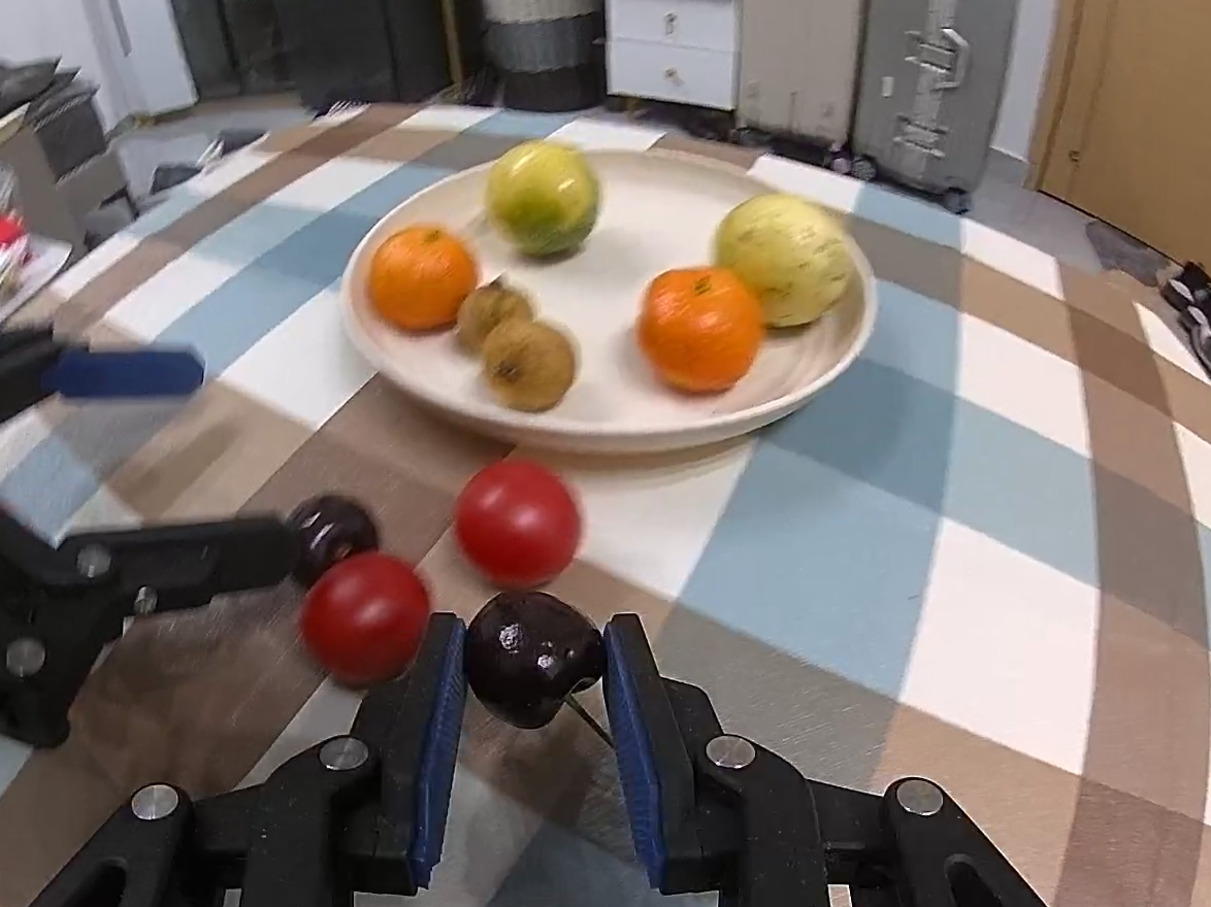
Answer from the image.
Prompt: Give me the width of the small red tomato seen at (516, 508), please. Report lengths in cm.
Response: 2.9 centimeters

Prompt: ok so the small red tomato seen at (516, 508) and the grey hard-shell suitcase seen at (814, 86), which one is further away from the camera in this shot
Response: the grey hard-shell suitcase

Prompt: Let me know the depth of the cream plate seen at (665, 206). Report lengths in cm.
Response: 27.5 centimeters

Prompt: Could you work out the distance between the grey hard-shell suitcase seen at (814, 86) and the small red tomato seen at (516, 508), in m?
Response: 1.543 meters

